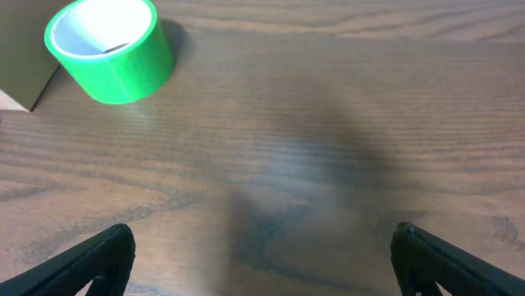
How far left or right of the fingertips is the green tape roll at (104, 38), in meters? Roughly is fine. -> Left: 0.15 meters.
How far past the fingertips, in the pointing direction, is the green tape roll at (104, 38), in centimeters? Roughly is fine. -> Approximately 21 centimeters.
